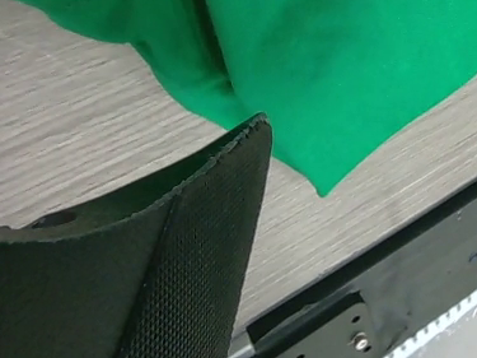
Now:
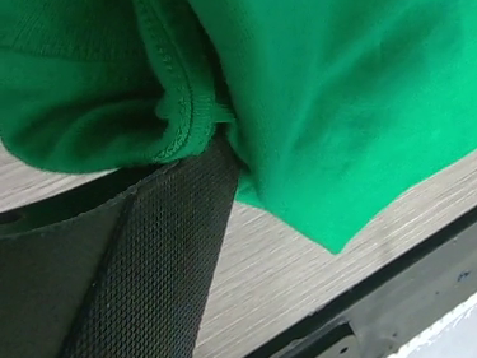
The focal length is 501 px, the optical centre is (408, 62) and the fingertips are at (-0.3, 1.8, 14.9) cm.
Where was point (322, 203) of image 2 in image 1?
[295, 114]
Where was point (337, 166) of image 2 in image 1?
[306, 74]
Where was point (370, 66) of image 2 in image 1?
out of view
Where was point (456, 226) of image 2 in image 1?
[457, 199]
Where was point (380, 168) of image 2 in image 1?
[352, 93]
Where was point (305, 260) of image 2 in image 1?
[308, 213]
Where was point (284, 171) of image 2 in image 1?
[250, 63]
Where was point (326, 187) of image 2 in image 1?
[296, 94]
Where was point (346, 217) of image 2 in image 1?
[327, 147]
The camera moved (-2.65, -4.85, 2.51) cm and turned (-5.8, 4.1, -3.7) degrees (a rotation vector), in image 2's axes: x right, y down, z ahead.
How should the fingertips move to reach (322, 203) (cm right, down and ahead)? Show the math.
In image 1: (295, 114)
Lens distortion: small
With the camera's turn undone = (295, 114) rotated by (5.8, -4.1, 3.7) degrees = (256, 55)
Parallax in y = 55 - 203 = -148 px
Pixels from centre = 55 - 62 = -7 px
Depth = (focal length · move down - pixels from centre · move ahead) / parallax = (501 · (-4.85) - (-7) · 2.51) / (-148) = (-2429.85 - (-17.57)) / (-148) = -2412.28 / (-148) = 16.3 cm
Right of the camera = (x - centre x) · depth / focal length = (322 - 408) · 16.3 / 501 = -2.8 cm
Down from the camera = (y - centre y) · depth / focal length = (203 - 62) · 16.3 / 501 = 4.6 cm
From the fingertips = (right, down, depth) - fingertips = (-2.8, 4.6, 16.3) - (-0.3, 1.8, 14.9) = (-2.5, 2.8, 1.4) cm
If I closed now, would that point be between the fingertips? no
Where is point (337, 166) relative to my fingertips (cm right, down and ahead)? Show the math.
In image 1: (306, 74)
Lens distortion: small
With the camera's turn undone = (306, 74) rotated by (5.8, -4.1, 3.7) degrees = (269, 15)
Parallax in y = 15 - 166 = -151 px
Pixels from centre = 15 - 62 = -47 px
Depth = (focal length · move down - pixels from centre · move ahead) / parallax = (501 · (-4.85) - (-47) · 2.51) / (-151) = (-2429.85 - (-117.97)) / (-151) = -2311.88 / (-151) = 15.3 cm
Right of the camera = (x - centre x) · depth / focal length = (337 - 408) · 15.3 / 501 = -2.2 cm
Down from the camera = (y - centre y) · depth / focal length = (166 - 62) · 15.3 / 501 = 3.2 cm
From the fingertips = (right, down, depth) - fingertips = (-2.2, 3.2, 15.3) - (-0.3, 1.8, 14.9) = (-1.9, 1.4, 0.4) cm
If I closed now, would that point be between the fingertips? maybe
